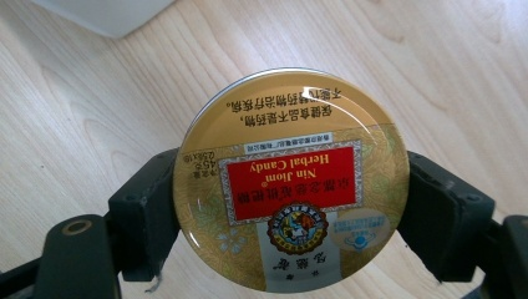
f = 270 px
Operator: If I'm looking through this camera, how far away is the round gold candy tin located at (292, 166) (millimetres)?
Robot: 74 millimetres
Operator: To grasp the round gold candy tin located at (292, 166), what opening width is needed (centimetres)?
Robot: 6.6 centimetres
